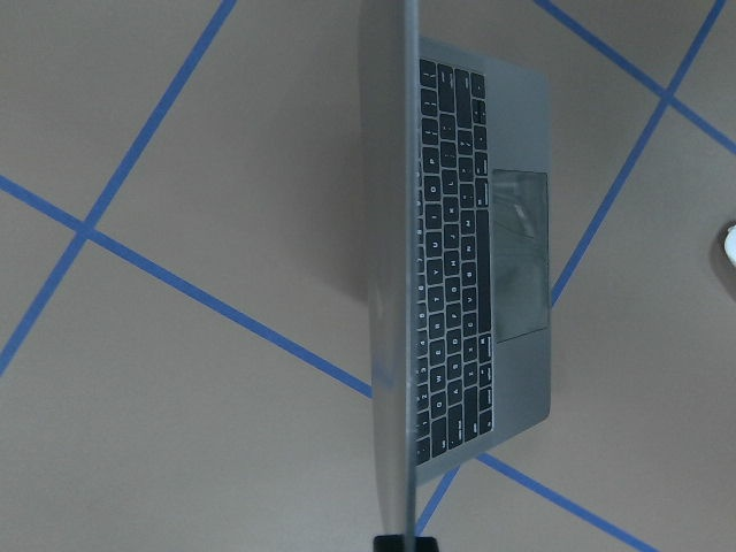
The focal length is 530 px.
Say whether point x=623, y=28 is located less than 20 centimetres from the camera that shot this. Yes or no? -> No.
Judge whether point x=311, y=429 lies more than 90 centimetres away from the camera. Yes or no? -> No.
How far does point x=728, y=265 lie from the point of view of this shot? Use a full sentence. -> Point x=728, y=265 appears at a camera distance of 55.5 centimetres.
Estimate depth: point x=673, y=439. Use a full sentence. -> From where the picture was taken, point x=673, y=439 is about 55.4 centimetres away.
